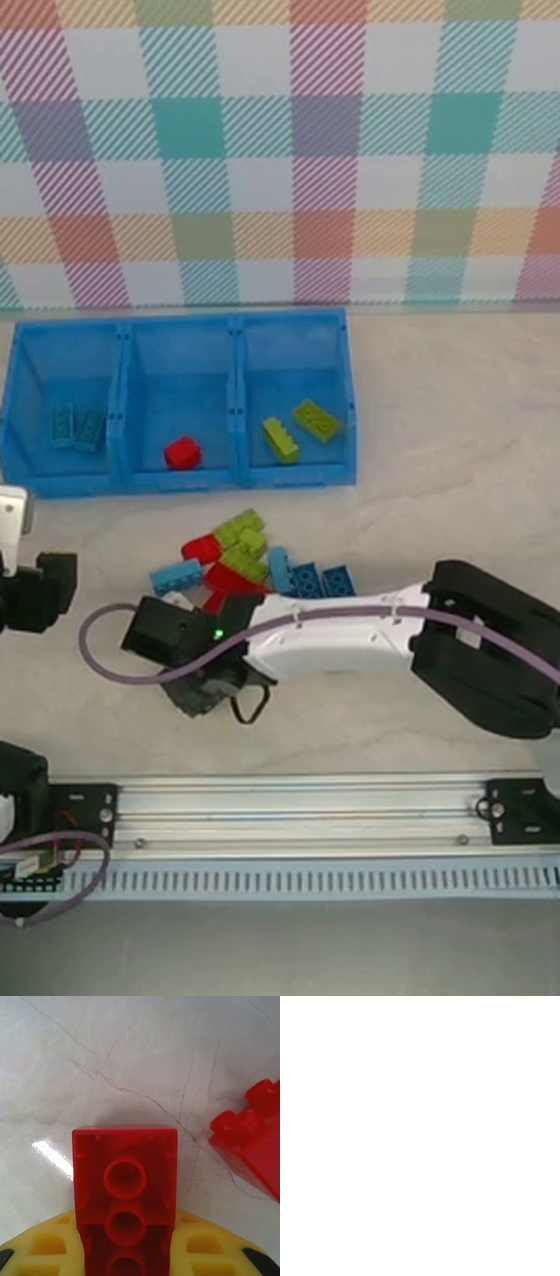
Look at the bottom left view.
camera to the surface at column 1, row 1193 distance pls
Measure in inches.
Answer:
About 3.8 in from the camera.
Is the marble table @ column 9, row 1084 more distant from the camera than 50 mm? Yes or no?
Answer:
Yes.
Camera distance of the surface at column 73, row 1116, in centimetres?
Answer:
Somewhere near 9.2 cm.
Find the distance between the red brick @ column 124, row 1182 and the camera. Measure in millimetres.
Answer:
It's 75 mm away.
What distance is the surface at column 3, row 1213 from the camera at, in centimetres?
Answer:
Roughly 9.7 cm.
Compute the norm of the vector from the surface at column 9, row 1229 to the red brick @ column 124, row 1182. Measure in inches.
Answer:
Around 2.5 in, point to point.
